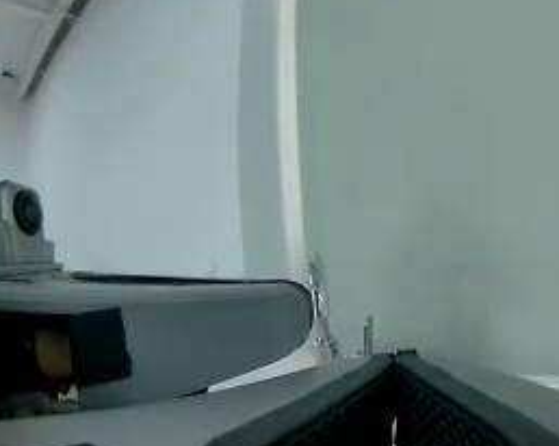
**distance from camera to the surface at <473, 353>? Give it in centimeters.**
I'd say 59.2 cm.

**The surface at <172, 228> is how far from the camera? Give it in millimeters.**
Maybe 992 mm.

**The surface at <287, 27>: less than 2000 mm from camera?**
yes

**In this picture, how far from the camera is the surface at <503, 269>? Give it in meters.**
The depth is 0.540 m.

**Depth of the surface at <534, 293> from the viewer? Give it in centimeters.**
The camera is 50.0 cm from the surface at <534, 293>.

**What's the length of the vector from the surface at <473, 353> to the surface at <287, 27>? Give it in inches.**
They're about 39.5 in apart.

